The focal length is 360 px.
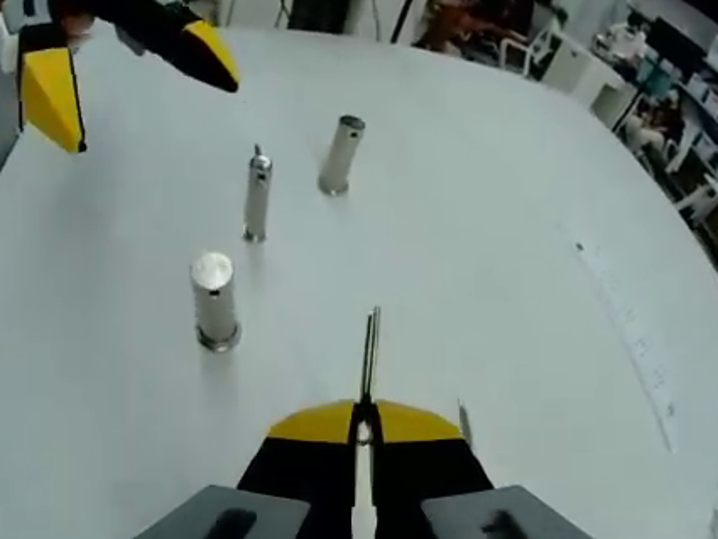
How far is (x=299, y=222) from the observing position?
0.26 meters

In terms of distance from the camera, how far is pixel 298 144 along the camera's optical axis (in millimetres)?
311

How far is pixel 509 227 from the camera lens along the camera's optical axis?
13.02 inches

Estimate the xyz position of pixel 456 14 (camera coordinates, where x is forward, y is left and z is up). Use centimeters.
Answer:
(177.1, -63.6, 158.3)

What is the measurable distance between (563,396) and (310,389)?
193 millimetres

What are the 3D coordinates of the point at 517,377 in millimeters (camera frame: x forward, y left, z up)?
(233, -115, -79)

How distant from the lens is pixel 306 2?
1753 millimetres

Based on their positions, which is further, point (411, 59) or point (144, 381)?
point (411, 59)

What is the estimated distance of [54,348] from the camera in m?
0.15

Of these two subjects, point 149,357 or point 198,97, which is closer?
point 149,357

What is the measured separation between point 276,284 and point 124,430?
130mm

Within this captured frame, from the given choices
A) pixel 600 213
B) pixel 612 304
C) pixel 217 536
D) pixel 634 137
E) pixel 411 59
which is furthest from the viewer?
pixel 634 137

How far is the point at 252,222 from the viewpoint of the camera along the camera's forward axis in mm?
223

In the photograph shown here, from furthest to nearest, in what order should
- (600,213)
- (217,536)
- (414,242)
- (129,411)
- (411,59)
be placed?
(411,59) > (600,213) > (414,242) > (129,411) > (217,536)

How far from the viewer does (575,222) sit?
0.38 m

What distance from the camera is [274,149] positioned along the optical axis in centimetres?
29.8

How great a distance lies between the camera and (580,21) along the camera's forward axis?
3467 millimetres

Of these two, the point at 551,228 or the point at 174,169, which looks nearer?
the point at 174,169

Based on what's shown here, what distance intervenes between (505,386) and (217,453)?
0.618 ft

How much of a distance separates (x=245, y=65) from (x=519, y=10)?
7.348ft

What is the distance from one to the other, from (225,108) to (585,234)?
1.423 feet

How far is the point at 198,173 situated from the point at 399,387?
0.22 metres

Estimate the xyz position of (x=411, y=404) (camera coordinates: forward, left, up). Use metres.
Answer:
(0.203, -0.032, -0.081)
